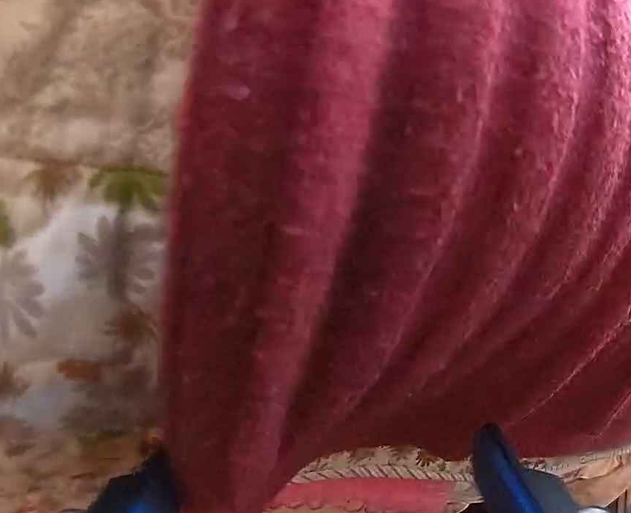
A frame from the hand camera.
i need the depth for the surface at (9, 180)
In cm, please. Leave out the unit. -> 6.0
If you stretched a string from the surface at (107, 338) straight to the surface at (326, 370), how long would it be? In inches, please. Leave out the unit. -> 1.7
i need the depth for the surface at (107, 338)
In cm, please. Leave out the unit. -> 7.7
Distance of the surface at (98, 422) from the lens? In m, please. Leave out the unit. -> 0.086
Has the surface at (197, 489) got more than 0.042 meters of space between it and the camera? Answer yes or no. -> Yes.
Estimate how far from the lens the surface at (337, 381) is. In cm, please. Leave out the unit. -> 8.9
